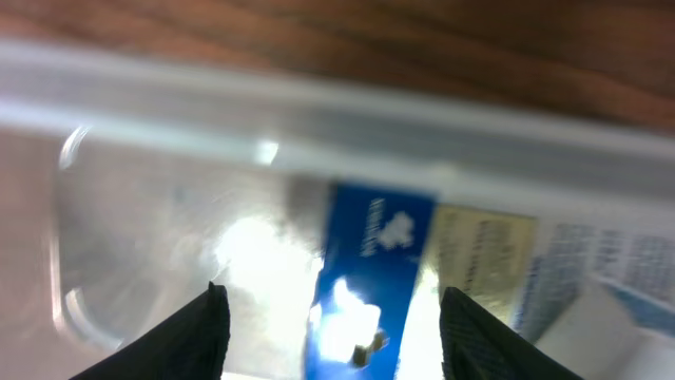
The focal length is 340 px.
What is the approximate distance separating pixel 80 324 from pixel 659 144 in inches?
9.42

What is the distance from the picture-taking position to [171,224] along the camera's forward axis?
13.6 centimetres

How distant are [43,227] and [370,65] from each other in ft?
0.49

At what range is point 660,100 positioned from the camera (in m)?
0.11

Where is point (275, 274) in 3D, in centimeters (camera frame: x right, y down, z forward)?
(-2.4, 3.5, 13.8)

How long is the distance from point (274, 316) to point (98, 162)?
3.67 inches

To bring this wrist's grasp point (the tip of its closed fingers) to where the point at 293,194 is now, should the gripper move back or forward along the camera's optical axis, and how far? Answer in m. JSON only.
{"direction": "forward", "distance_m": 0.035}

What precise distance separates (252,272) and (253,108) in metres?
0.07

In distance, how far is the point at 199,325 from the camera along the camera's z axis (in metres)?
0.08

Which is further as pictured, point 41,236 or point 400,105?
point 41,236

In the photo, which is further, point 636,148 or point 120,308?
point 120,308

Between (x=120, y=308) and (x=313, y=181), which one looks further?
(x=120, y=308)

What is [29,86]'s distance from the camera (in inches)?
5.06

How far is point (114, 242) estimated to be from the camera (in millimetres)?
141

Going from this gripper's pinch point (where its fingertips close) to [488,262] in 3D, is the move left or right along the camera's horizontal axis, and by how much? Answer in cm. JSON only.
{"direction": "right", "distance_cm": 4.4}

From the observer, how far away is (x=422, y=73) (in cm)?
11.6

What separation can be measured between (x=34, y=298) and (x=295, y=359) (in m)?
0.12

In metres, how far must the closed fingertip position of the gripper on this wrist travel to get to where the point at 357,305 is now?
0.01

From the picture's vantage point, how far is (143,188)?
0.439 feet

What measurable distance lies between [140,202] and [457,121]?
124 millimetres

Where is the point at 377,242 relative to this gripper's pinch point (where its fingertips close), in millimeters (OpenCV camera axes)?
(12, -20, 3)

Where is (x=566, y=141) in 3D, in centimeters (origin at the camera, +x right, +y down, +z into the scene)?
(8.1, -1.6, 11.8)

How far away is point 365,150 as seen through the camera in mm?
124

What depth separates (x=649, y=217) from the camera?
98mm

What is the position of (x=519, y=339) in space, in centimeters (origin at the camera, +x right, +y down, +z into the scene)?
(3.6, 2.9, 6.6)
